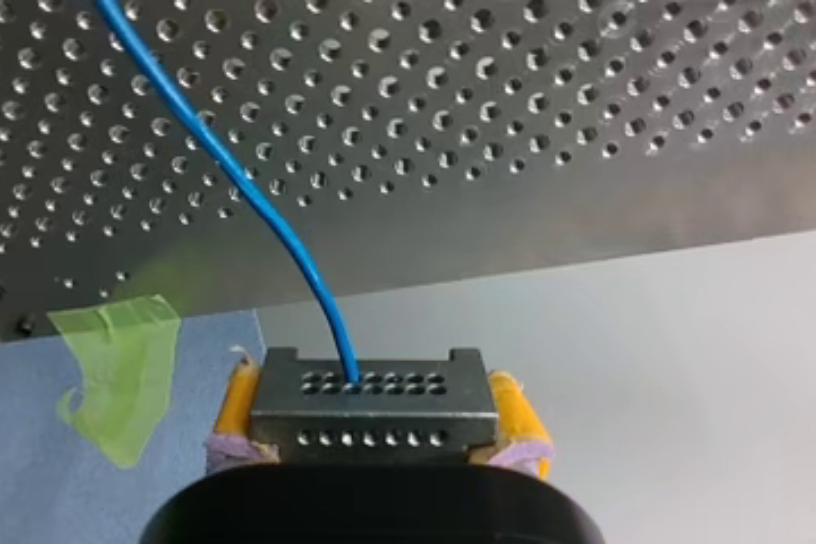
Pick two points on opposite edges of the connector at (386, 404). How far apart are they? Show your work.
Actual size ≈ 4.0 cm
Edges: (252, 404), (495, 404)
Size in pixels = 495 − 252 = 243 px
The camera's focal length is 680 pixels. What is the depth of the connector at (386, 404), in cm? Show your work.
Distance from the camera = focal length × actual size ÷ size in pixels = 680 × 4.0 ÷ 243 = 11.2 cm
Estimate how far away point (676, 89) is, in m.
0.28
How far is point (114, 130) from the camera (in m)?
0.30
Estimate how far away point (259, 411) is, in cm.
11.2
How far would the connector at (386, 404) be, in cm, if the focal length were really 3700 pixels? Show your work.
Distance from the camera = focal length × actual size ÷ size in pixels = 3700 × 4.0 ÷ 243 = 60.9 cm
